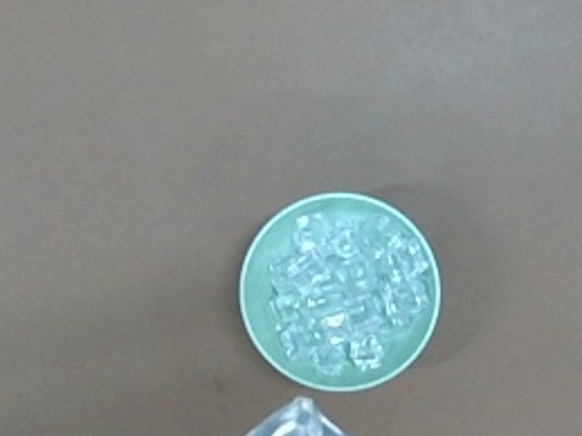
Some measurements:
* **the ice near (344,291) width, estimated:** 4.2 inches
